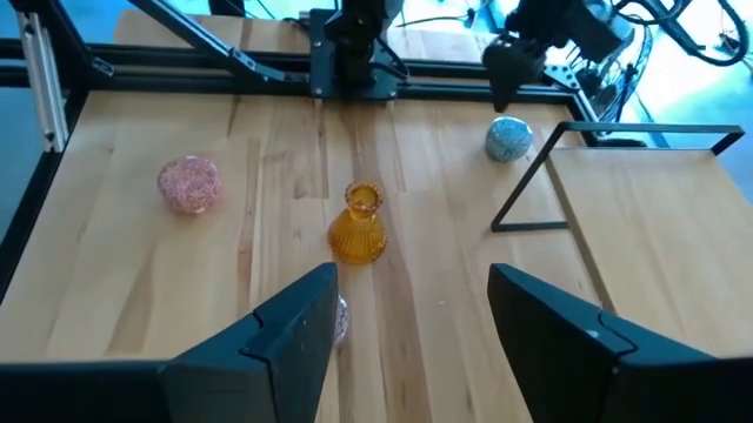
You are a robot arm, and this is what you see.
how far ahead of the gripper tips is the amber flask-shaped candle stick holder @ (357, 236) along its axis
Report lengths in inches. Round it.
11
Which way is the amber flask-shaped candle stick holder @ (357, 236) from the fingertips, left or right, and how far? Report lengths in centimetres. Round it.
left 4
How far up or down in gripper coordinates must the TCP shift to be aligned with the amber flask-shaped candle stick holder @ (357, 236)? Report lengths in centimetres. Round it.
down 12
